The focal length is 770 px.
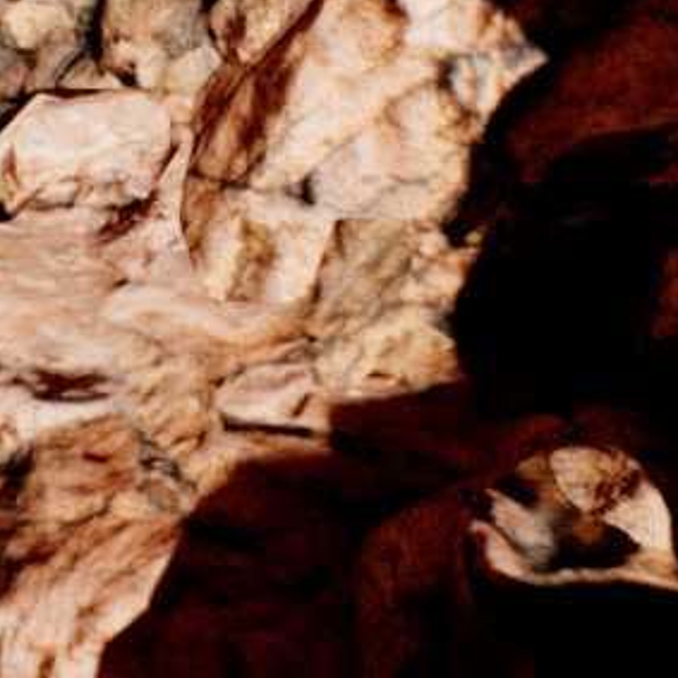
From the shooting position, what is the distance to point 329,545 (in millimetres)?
4835

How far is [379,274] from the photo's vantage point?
5.77 m

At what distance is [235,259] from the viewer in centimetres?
589

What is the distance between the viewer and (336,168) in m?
5.87

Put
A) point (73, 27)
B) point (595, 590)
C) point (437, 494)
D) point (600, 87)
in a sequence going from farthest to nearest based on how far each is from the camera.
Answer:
point (73, 27) → point (600, 87) → point (437, 494) → point (595, 590)

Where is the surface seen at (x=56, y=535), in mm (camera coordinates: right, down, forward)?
(-1600, 1092, 4297)

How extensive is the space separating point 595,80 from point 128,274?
12.1 ft

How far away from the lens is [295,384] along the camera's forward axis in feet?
17.9

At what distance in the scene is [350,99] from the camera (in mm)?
5907

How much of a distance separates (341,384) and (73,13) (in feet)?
16.0

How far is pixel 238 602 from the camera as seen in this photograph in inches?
171

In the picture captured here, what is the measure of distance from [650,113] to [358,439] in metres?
2.79

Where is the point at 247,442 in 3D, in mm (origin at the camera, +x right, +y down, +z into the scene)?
(-624, 648, 5145)

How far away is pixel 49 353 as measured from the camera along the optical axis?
529 cm

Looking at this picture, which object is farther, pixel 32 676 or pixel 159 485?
pixel 159 485

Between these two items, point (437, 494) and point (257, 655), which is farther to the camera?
point (437, 494)

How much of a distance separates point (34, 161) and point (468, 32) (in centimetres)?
404

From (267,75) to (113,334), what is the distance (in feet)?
8.59

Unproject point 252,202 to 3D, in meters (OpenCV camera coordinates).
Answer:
(-0.69, -1.09, 5.95)

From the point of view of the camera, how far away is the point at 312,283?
5835 mm

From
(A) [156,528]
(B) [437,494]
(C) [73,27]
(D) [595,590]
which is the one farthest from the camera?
(C) [73,27]

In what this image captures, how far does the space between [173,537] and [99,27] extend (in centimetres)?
527

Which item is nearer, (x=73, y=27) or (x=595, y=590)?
(x=595, y=590)
